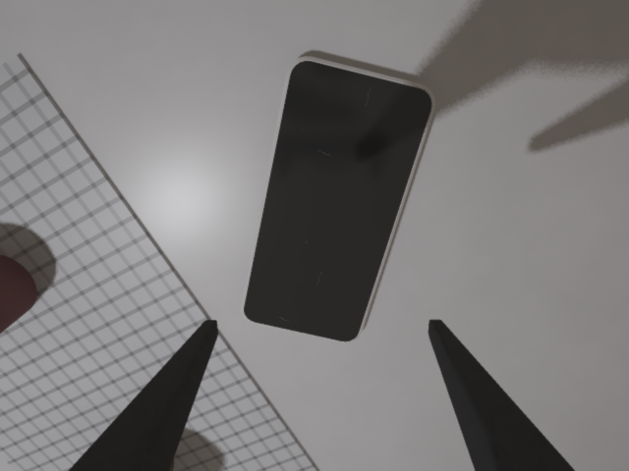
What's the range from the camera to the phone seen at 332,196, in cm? Roughly 23.3 centimetres.
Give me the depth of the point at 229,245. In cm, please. About 25.6 centimetres.
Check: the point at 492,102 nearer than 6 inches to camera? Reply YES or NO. NO
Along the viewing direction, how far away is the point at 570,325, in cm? 26.7 centimetres or so.
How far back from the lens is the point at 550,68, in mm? 213 millimetres.
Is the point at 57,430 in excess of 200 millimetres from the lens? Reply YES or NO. YES
